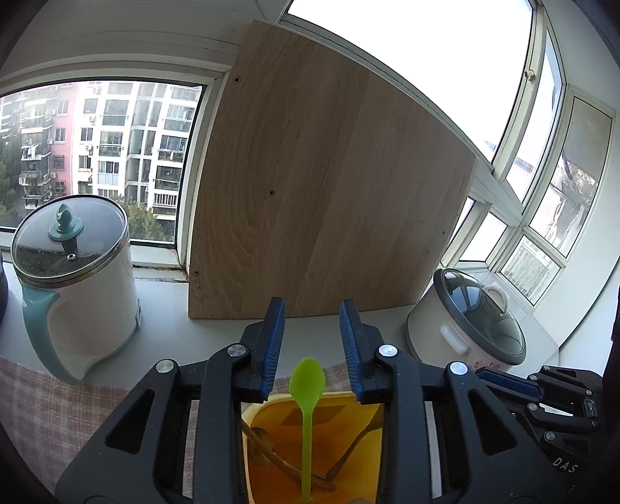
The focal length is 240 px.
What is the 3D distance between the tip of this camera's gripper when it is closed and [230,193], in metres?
0.190

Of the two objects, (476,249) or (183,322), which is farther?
(476,249)

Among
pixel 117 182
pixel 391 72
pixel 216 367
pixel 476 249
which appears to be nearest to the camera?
pixel 216 367

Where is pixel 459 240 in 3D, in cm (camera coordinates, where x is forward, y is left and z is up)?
(80.1, -57.8, 1.5)

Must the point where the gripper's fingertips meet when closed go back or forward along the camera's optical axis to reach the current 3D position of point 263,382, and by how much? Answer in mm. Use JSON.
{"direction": "back", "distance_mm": 62}

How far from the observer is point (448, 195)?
0.442 metres

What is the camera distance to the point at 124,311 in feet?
0.695

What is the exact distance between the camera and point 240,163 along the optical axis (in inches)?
10.01

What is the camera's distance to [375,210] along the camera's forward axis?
1.220 ft

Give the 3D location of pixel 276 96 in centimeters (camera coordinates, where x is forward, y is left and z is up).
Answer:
(23.2, 4.0, 16.9)

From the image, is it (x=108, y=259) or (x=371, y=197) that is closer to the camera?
(x=108, y=259)

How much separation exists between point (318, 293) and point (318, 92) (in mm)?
311

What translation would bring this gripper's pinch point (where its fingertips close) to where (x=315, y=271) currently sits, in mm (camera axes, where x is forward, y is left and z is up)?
(246, -8, -8)

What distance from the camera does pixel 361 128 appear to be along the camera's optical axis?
11.63 inches

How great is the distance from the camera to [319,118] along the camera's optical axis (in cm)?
26.6

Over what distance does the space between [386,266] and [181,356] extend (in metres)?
0.389

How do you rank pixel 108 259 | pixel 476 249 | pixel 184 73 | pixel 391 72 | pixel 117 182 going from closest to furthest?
pixel 108 259
pixel 184 73
pixel 117 182
pixel 391 72
pixel 476 249

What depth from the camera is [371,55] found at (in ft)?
1.042

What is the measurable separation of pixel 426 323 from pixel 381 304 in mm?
140

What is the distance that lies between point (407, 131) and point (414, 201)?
131 mm

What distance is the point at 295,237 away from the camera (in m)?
0.331

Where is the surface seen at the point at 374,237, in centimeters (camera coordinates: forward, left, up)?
(39.9, -10.9, 1.2)

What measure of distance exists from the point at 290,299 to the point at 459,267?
0.927m

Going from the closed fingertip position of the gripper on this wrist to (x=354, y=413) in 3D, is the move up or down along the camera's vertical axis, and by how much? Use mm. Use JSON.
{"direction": "down", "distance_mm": 124}

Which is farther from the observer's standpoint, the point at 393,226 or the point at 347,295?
the point at 347,295

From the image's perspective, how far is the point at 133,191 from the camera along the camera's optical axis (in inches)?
12.26

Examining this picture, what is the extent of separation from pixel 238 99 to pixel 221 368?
0.255 m
